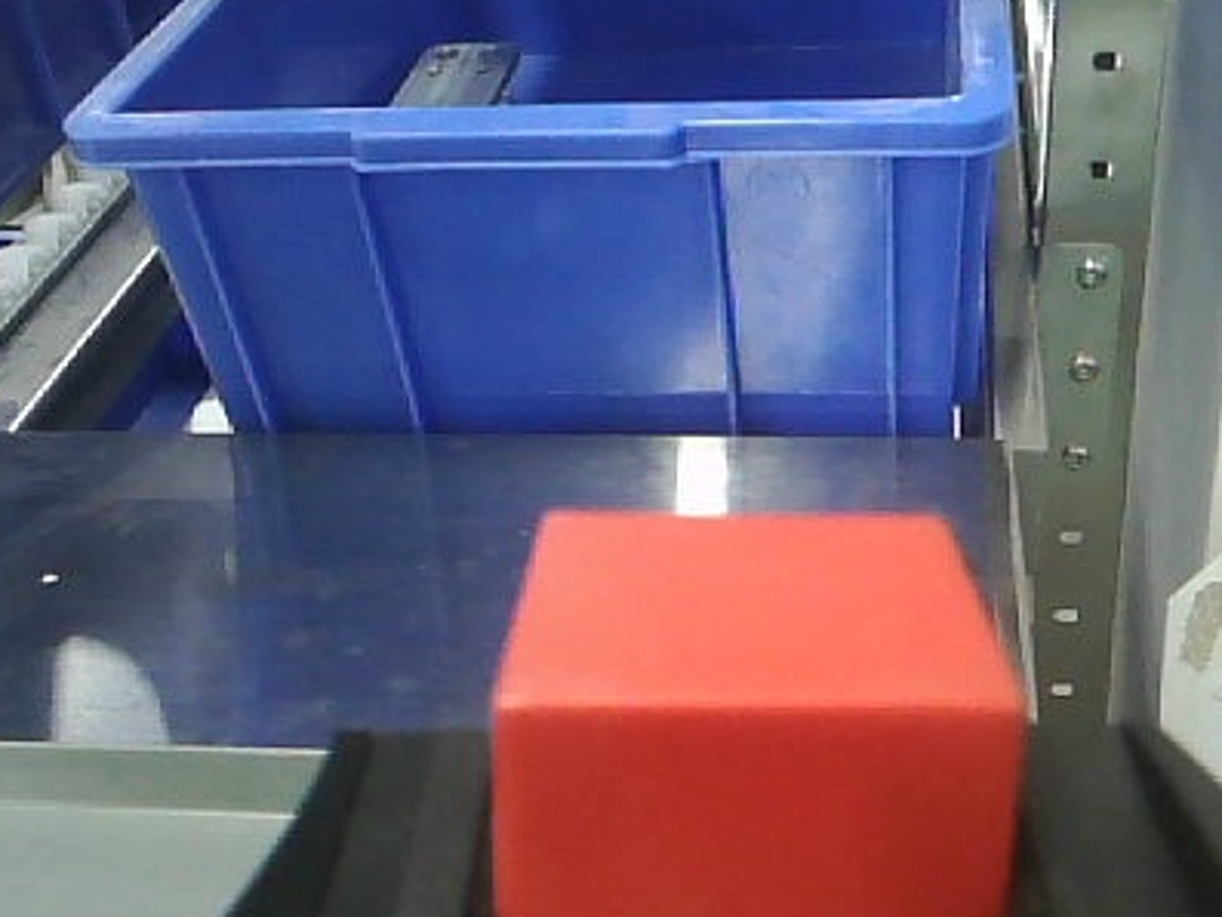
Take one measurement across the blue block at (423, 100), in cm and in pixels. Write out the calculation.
Physical span ≈ 33.9 cm
Edge pixels: (90, 100), (1011, 100)
Span in the image = 1011 - 90 = 921 px
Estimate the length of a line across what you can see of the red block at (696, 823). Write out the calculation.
Physical span ≈ 3.3 cm
Edge pixels: (494, 823), (1014, 823)
Span in the image = 1014 - 494 = 520 px
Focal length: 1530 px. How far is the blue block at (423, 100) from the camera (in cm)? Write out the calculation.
Distance from the camera = focal length * physical span / span in the image = 1530 * 33.9 / 921 = 56.3 cm
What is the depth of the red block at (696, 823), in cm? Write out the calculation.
Distance from the camera = focal length * physical span / span in the image = 1530 * 3.3 / 520 = 9.7 cm
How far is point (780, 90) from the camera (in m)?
0.937
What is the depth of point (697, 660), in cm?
9.5
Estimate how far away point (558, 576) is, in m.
0.104
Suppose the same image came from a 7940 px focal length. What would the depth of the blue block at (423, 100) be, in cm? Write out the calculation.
Distance from the camera = focal length * physical span / span in the image = 7940 * 33.9 / 921 = 292.3 cm
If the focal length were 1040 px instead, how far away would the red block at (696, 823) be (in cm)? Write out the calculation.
Distance from the camera = focal length * physical span / span in the image = 1040 * 3.3 / 520 = 6.6 cm
